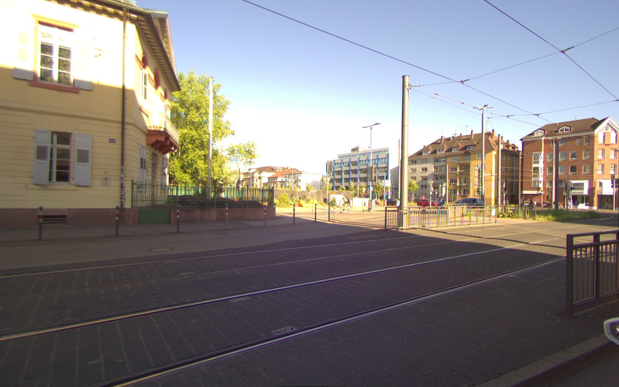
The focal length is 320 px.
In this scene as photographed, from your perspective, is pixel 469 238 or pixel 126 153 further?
pixel 126 153

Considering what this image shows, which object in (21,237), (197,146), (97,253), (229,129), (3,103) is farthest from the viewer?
(229,129)

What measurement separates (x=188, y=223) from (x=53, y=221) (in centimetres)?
501

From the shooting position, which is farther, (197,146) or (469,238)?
(197,146)

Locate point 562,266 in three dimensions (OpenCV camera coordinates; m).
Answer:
(5.10, 1.39, 6.46)

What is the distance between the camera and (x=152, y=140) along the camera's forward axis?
17425 mm

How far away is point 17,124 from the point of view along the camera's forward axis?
39.2 ft

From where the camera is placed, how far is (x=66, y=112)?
1268cm

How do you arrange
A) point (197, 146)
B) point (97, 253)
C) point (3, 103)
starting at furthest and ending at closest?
point (197, 146)
point (3, 103)
point (97, 253)

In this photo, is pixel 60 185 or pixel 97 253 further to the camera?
pixel 60 185

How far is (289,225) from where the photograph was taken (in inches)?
579

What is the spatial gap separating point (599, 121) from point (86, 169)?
95219 mm

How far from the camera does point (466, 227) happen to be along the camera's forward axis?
1414 centimetres

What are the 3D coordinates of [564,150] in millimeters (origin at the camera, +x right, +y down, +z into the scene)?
(60166, -10446, 75429)

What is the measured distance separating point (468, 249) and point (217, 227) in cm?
925

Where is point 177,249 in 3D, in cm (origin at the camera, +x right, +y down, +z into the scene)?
(-339, 130, 801)

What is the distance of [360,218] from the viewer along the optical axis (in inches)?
748

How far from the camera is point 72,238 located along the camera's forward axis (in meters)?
9.86

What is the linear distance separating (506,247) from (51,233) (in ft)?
46.0

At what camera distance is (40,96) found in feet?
40.3

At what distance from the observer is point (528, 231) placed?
1286 centimetres

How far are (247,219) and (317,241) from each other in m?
7.98

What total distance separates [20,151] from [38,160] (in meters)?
0.67
